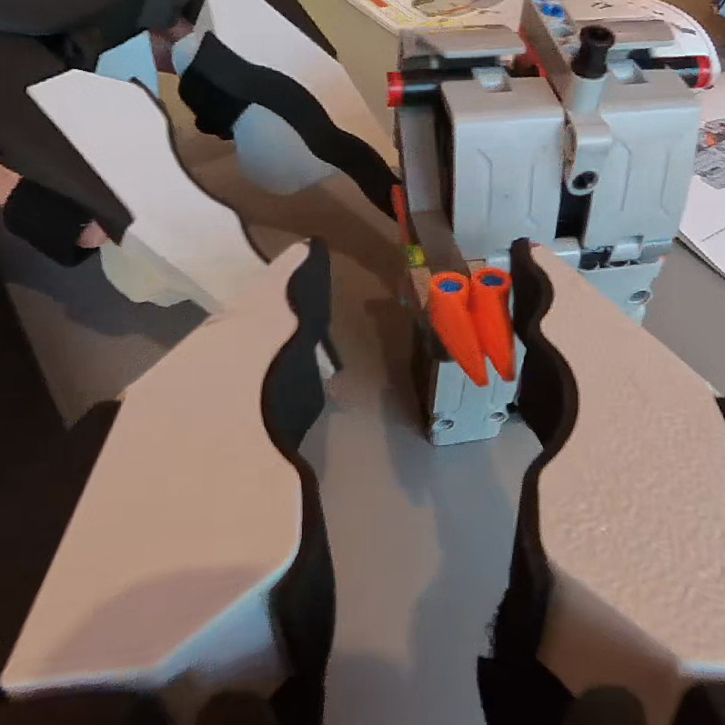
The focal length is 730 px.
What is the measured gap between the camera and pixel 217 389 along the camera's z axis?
0.321ft

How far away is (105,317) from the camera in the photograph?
10.35 inches

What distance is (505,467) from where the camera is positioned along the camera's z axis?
22.4cm

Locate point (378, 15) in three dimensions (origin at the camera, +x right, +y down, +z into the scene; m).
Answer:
(0.011, -0.194, 0.392)

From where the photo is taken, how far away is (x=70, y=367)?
0.820 ft

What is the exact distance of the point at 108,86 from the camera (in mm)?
189

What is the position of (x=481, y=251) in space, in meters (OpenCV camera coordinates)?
(0.028, -0.027, 0.165)

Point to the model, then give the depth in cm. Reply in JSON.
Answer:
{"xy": [552, 153], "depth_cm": 14.9}

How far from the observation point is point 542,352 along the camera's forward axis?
10.1 centimetres

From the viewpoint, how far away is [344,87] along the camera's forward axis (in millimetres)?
223

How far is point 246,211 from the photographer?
29.6cm
